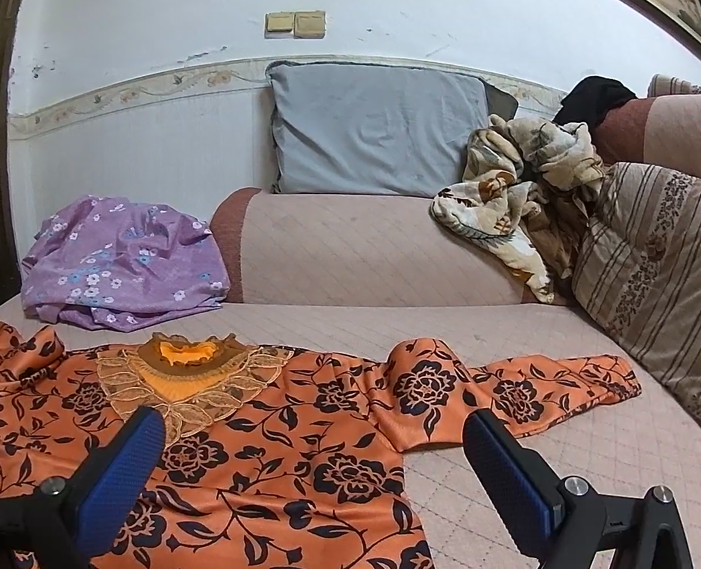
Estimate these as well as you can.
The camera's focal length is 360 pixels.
(1) distance the cream patterned cloth at pixel (509,199) and pixel (443,189)
Answer in cm. Digits only.
Solution: 15.9
(2) Looking at this photo, what's the depth of the grey pillow at pixel (374,131) (cm)? Digits only.
Solution: 84.8
(3) I need to know if the cream patterned cloth at pixel (509,199) is closer than 40 centimetres to the camera. Yes or no?
Solution: no
(4) Quick one: depth of pixel (21,445) (cm)? Digits only.
Solution: 23.7
(5) By how much does the camera's distance to pixel (263,342) exceed its distance to pixel (362,444) (cm)? Digits only.
Solution: 21.7
(6) Find the distance between pixel (443,189) and the camera. Answer in cm. Digits only.
Solution: 82.0
